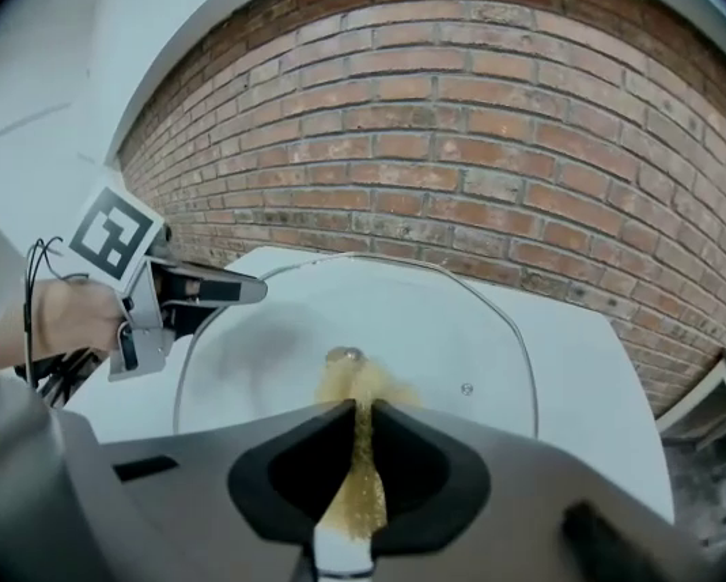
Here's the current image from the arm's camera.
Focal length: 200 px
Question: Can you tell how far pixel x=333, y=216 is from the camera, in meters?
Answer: 0.521

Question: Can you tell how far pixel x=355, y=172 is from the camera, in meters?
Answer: 0.435

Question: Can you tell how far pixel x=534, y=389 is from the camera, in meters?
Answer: 0.179

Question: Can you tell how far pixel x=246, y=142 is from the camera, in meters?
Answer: 0.492

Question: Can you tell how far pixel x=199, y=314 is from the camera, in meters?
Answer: 0.186

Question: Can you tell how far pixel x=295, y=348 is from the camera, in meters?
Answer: 0.245

